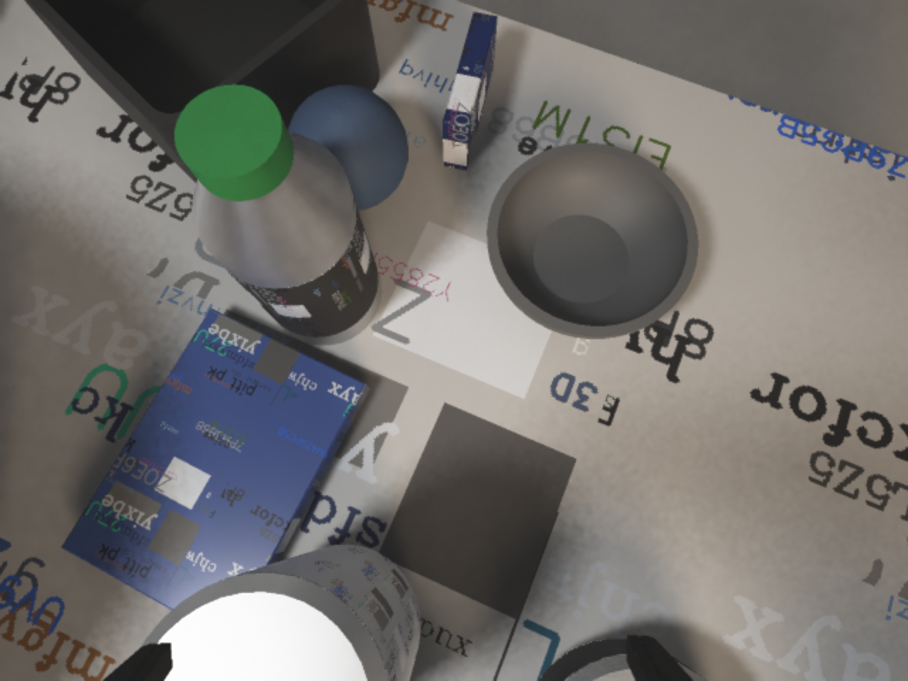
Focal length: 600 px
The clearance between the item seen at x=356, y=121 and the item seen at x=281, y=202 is 0.7 cm.
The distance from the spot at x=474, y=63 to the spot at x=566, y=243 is 9.6 cm.
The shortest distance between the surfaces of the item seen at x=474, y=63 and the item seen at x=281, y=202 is 6.2 cm.
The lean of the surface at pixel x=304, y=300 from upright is 0°.
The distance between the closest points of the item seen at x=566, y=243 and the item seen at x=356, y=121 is 4.5 cm.
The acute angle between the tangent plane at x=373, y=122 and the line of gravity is 56°.
